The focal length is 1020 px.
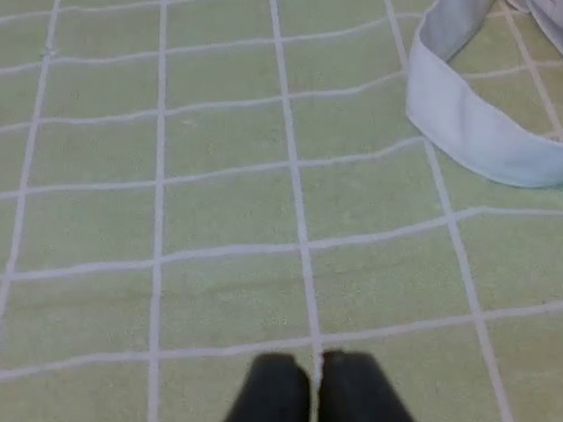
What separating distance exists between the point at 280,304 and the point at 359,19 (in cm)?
15.4

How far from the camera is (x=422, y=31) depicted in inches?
14.41

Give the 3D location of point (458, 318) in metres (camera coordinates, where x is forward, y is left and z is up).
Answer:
(0.296, -0.051, -0.031)

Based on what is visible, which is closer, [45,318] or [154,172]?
[45,318]

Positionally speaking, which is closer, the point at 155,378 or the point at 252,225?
the point at 155,378

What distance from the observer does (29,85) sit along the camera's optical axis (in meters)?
0.396

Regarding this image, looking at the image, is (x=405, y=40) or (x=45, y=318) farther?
(x=405, y=40)

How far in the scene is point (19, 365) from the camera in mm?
297

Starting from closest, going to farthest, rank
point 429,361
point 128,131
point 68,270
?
1. point 429,361
2. point 68,270
3. point 128,131

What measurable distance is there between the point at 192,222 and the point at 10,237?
5.9cm

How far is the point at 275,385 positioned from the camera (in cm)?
10.5

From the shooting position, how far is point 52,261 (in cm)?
32.6

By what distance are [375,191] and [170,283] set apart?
0.075 meters

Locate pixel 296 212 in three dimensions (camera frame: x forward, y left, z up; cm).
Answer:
(33.4, -0.5, -0.1)

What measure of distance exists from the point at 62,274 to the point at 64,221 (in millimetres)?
24

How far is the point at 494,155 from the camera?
1.093ft

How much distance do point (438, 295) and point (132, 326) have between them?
0.300ft

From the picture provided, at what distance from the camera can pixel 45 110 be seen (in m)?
0.384

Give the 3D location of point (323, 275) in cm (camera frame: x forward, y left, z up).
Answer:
(31.3, -1.3, -2.0)

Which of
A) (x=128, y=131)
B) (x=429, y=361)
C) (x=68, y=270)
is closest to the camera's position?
(x=429, y=361)

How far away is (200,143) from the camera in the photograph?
364mm

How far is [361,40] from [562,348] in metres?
0.165

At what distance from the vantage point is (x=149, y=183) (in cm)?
35.0
